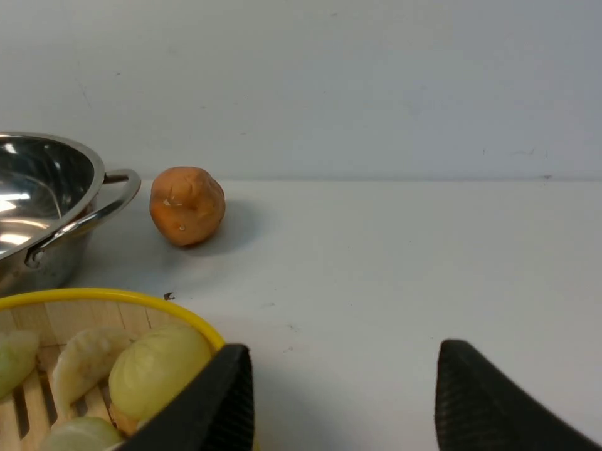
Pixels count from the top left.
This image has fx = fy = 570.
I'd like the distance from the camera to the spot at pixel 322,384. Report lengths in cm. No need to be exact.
34 centimetres
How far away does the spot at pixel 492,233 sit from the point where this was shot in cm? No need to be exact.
47 centimetres
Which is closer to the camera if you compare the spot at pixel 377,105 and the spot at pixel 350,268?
the spot at pixel 350,268
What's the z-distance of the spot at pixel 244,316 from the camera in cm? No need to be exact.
40 centimetres
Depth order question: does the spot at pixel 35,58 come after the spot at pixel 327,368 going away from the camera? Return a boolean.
true
